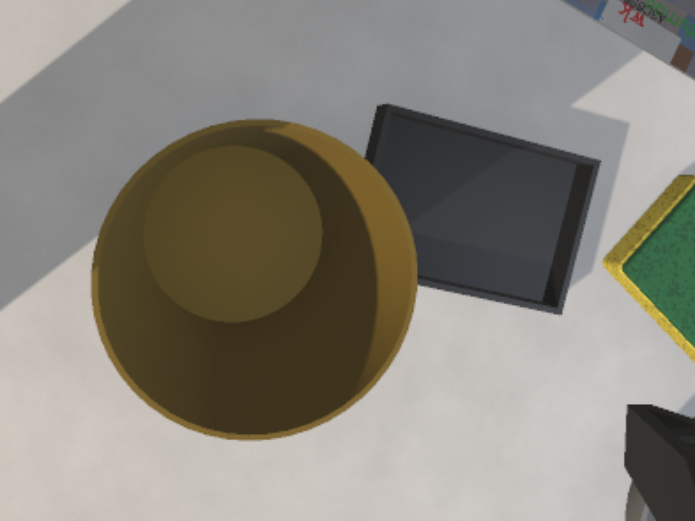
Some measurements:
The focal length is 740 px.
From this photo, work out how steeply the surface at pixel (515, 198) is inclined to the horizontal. 0°
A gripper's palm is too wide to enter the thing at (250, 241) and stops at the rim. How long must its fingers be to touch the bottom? 13.2 centimeters
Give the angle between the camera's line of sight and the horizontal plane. 75°
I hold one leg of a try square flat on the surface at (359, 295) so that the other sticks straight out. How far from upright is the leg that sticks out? 88°
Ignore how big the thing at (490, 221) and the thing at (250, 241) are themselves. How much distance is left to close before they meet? 0.9 centimeters
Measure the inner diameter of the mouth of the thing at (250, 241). 10.2 centimeters
